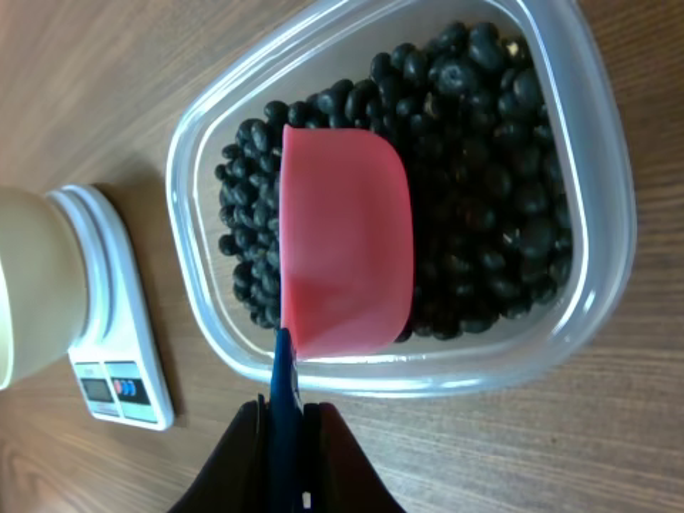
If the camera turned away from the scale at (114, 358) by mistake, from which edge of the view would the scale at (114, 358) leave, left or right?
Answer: left
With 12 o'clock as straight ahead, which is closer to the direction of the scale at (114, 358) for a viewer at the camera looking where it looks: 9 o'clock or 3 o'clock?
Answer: 9 o'clock
